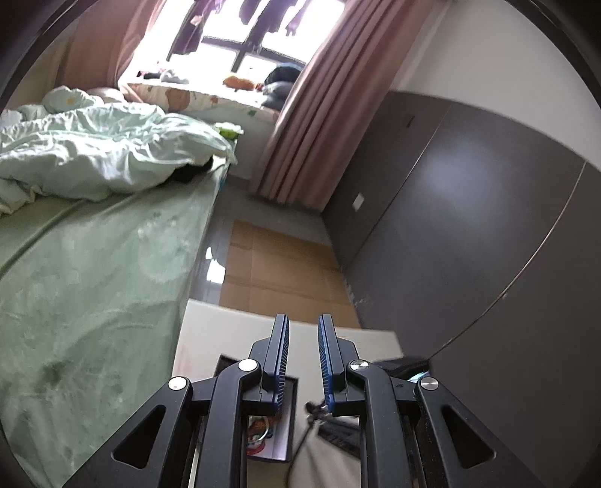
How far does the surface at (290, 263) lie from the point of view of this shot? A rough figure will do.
Relative to the camera, the surface at (290, 263) sits at a depth of 1265 mm.

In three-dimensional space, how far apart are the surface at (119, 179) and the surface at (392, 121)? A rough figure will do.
Measured point to point, the surface at (119, 179) and the surface at (392, 121) are 1438 mm apart.

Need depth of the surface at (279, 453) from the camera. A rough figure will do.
The distance between the lens and the surface at (279, 453) is 202 mm.

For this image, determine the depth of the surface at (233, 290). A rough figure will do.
The image puts the surface at (233, 290) at a depth of 963 mm.

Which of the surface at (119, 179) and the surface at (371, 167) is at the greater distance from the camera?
Out of the surface at (119, 179) and the surface at (371, 167), the one further from the camera is the surface at (371, 167).

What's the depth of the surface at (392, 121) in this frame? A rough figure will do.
Looking through the camera, the surface at (392, 121) is about 1176 mm away.

